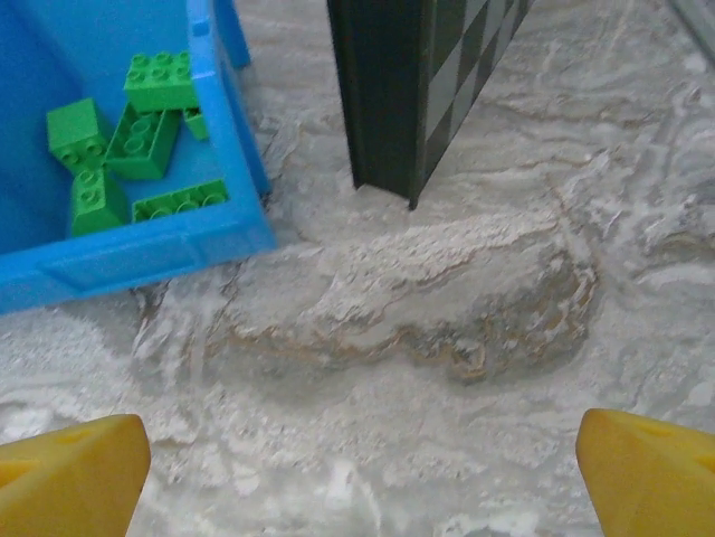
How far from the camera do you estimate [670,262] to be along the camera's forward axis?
24.2 centimetres

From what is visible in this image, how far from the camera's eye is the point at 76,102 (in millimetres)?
326

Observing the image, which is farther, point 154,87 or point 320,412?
point 154,87

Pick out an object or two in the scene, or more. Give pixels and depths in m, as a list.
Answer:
- green legos (123, 140): 0.292 m

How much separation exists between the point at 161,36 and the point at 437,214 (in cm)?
26.4

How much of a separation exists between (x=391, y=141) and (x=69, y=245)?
0.563ft

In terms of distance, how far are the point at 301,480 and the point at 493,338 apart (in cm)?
11.9

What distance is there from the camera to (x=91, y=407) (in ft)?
0.757

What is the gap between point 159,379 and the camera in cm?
23.5

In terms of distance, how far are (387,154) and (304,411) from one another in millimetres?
146

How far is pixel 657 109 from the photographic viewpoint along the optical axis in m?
0.295

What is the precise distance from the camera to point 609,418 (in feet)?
0.275

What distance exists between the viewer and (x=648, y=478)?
7.2 centimetres

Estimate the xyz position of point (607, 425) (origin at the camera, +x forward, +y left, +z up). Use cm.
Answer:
(8.4, -4.8, -3.0)

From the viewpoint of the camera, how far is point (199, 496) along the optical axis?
0.676 ft

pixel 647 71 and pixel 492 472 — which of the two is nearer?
pixel 492 472

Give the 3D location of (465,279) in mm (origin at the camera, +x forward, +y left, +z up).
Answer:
(248, -60, -6)

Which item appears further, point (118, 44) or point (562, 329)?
point (118, 44)
